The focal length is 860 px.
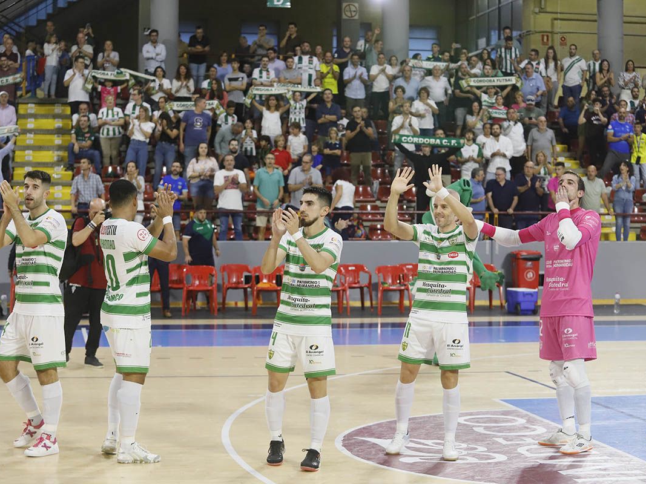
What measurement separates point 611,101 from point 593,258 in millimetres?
16499

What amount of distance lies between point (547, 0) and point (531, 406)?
2463cm

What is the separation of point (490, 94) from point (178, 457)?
16.6 m

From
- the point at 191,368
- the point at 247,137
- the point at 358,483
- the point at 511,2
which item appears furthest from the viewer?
the point at 511,2

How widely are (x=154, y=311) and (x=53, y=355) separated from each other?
10431 millimetres

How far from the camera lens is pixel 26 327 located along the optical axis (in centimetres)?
732

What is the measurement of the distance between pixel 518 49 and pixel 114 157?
13172mm

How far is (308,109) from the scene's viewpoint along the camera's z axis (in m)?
21.3

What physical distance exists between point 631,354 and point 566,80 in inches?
497

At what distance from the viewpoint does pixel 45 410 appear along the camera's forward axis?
7274 mm

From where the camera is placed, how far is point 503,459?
723cm

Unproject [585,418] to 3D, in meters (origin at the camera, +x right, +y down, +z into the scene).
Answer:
(2.27, 1.54, 7.51)

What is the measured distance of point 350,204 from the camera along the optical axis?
18.6m

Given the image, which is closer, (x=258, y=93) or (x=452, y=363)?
(x=452, y=363)

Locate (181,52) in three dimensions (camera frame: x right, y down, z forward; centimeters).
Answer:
(-450, -602, 2742)

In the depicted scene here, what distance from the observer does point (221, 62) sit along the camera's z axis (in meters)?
22.2

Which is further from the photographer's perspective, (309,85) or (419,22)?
(419,22)

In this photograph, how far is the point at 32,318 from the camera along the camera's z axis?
24.0 ft

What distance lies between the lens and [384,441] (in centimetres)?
777

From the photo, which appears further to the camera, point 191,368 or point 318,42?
point 318,42

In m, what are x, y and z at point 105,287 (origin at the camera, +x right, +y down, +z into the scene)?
(-2.89, 0.61, 11.44)

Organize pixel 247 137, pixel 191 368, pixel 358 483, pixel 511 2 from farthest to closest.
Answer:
1. pixel 511 2
2. pixel 247 137
3. pixel 191 368
4. pixel 358 483

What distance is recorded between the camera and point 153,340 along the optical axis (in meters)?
14.0
